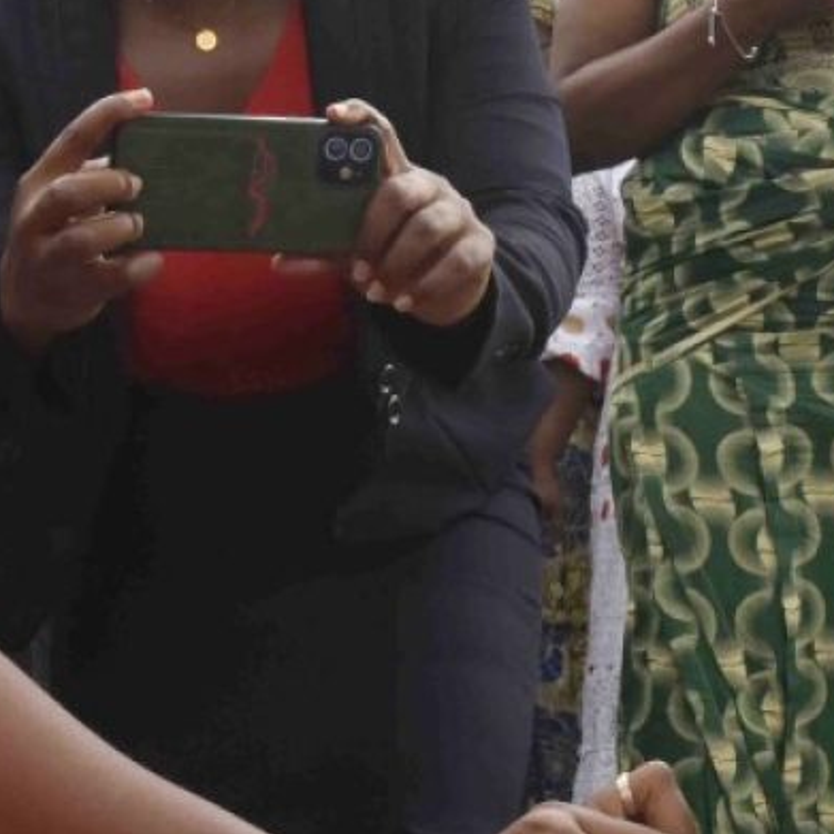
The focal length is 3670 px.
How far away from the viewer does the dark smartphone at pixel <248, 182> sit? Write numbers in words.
Two hundred twenty-nine centimetres
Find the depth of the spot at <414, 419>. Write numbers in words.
Two hundred thirty-seven centimetres
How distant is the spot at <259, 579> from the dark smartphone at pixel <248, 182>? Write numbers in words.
Twenty-nine centimetres
